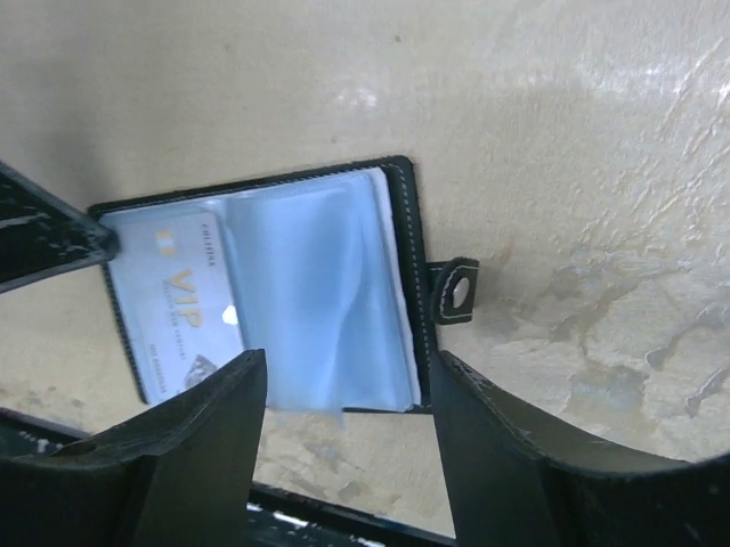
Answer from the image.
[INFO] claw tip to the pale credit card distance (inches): 4.4
